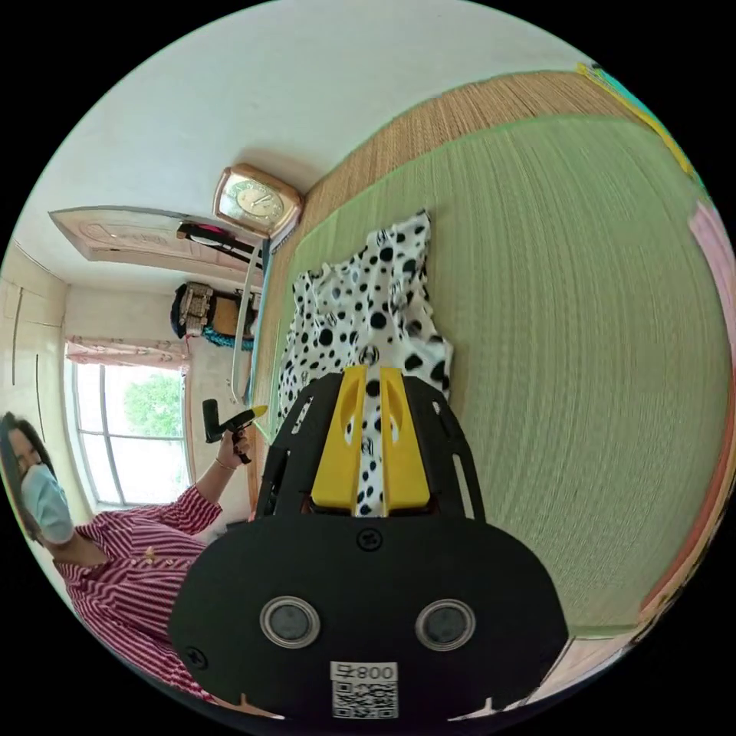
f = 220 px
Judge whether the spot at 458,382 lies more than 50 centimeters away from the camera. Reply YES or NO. NO.
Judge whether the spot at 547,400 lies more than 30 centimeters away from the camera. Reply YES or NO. NO.
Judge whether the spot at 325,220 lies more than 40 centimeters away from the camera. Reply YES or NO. YES.
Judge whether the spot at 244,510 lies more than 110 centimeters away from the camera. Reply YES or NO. YES.
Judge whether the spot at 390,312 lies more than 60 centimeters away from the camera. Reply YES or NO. NO.
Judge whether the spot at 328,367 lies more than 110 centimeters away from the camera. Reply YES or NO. NO.
